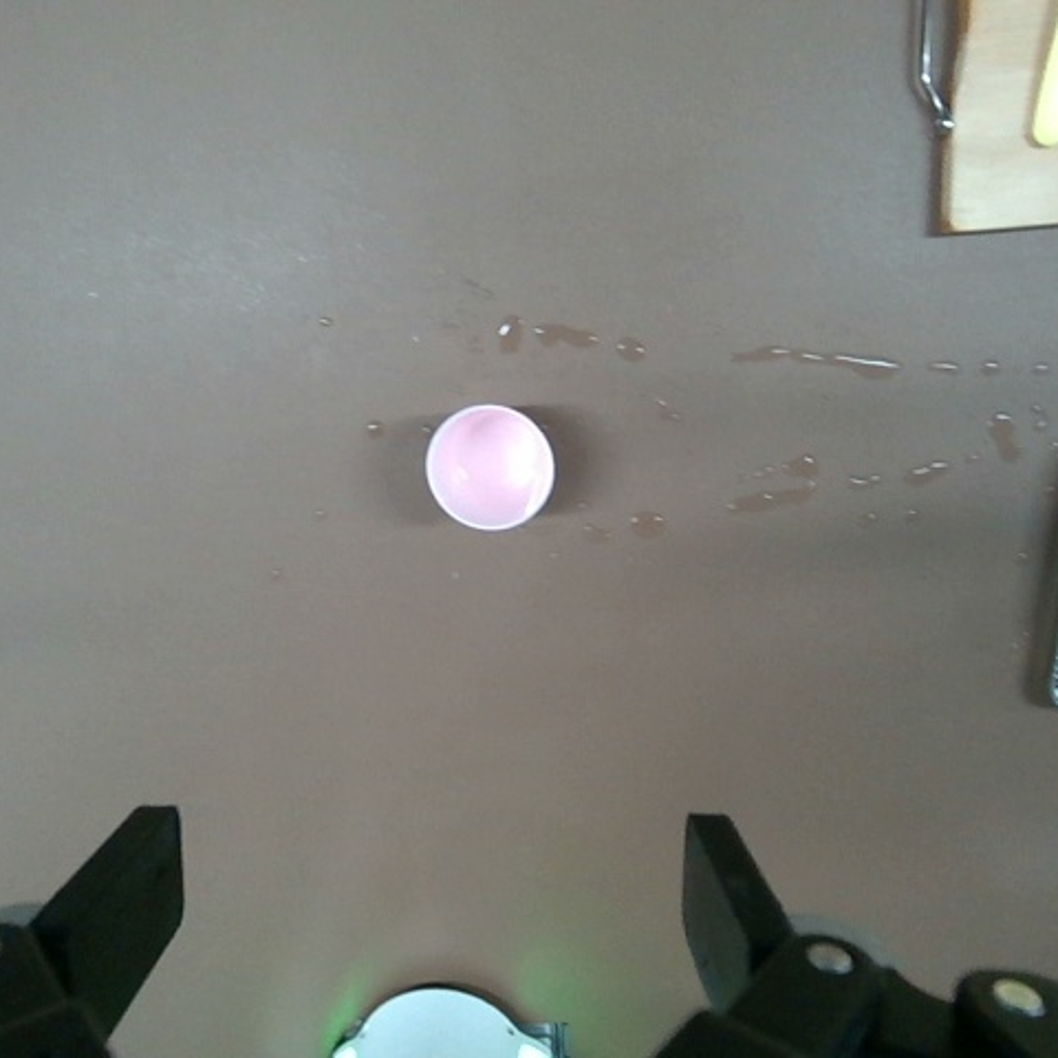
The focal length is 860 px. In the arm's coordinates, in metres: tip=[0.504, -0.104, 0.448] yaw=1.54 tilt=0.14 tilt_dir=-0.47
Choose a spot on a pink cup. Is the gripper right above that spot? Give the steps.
Pink cup: at (490, 468)
Going straight down, the gripper lands at: (508, 509)
Offset right in the picture ≈ -0.013 m
Offset up in the picture ≈ 0.023 m
Picture right, in the arm's axes = (cos(yaw), sin(yaw)) = (cos(1.54), sin(1.54)) = (0.031, 1.000)
Picture up, in the arm's axes = (-sin(yaw), cos(yaw)) = (-1.000, 0.031)
Move = offset right × picture right + offset up × picture up = -0.013 × (0.031, 1.000) + 0.023 × (-1.000, 0.031) = (-0.023, -0.012) m
Target = tip + move = (0.504, -0.104) + (-0.023, -0.012) = (0.481, -0.116) m
Length of the move = √((-0.023)² + (-0.012)²) = 0.026 m
Lined up (within 0.02 m)? 0.026 ≥ 0.02, so no
